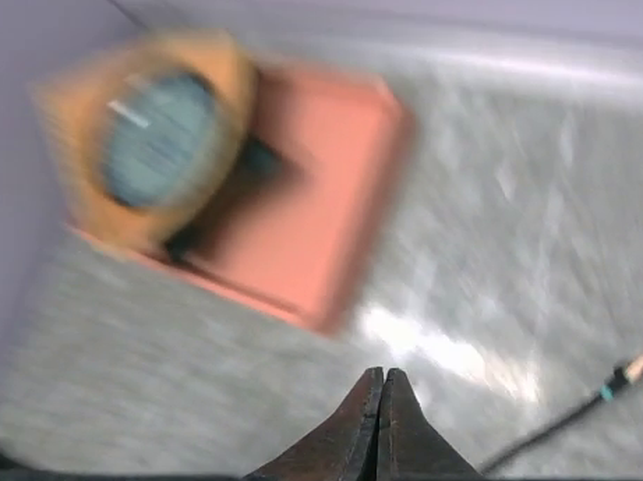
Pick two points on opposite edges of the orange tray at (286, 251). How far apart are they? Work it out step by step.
Actual span ≈ 24.2 cm
Opposite edges: (232, 298), (323, 70)
Span in the image = √((323 − 232)² + (298 − 70)²) = 245 px
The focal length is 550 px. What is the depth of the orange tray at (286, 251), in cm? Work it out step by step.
Distance from the camera = focal length × actual span ÷ span in the image = 550 × 24.2 ÷ 245 = 54.3 cm
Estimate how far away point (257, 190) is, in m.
0.566
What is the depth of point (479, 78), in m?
0.517
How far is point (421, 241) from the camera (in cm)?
50.2
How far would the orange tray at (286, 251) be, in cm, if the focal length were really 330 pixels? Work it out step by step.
Distance from the camera = focal length × actual span ÷ span in the image = 330 × 24.2 ÷ 245 = 32.6 cm
